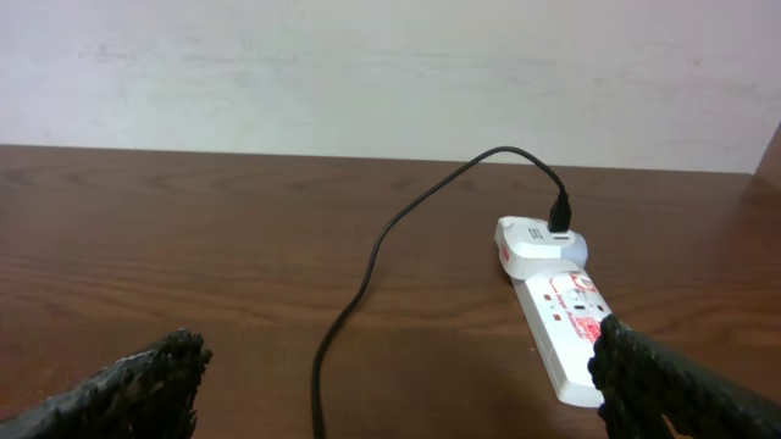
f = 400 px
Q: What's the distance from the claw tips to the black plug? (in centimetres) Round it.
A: Roughly 28 centimetres
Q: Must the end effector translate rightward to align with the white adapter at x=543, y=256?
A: Yes
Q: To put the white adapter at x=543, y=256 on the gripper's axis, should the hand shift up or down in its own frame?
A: Down
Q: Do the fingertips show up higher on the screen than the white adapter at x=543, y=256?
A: No
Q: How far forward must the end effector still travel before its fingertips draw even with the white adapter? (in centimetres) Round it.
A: Roughly 21 centimetres
